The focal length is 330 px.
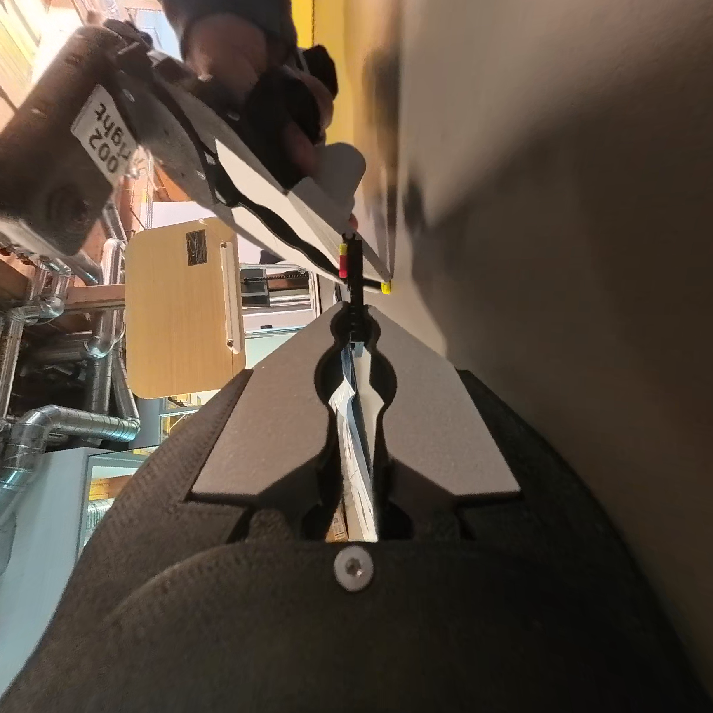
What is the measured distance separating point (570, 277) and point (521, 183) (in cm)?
2.7

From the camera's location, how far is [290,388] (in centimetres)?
9.0

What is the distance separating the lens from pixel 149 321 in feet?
2.112

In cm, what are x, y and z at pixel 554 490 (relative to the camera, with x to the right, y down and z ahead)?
(3.9, 2.6, 6.6)

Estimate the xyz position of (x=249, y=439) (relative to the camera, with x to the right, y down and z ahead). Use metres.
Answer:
(-0.024, 0.018, 0.076)

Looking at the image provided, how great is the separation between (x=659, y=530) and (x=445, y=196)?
10.1 cm

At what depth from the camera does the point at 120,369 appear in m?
3.544

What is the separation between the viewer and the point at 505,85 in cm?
7.6

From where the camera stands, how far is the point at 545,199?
0.068 m

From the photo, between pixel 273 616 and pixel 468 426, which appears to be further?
pixel 468 426

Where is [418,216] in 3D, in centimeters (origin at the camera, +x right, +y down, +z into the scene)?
(2.6, -5.8, 13.3)

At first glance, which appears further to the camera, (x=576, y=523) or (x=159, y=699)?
(x=576, y=523)

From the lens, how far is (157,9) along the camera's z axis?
4.408 m

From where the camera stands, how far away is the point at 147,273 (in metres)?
0.655

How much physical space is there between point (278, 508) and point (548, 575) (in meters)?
0.047

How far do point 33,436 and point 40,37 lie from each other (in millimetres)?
4893

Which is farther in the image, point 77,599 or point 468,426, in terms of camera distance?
point 468,426

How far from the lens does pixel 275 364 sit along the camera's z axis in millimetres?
98

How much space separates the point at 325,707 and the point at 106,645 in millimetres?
29

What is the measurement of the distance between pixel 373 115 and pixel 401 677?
0.718 feet

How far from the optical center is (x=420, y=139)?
0.405 ft
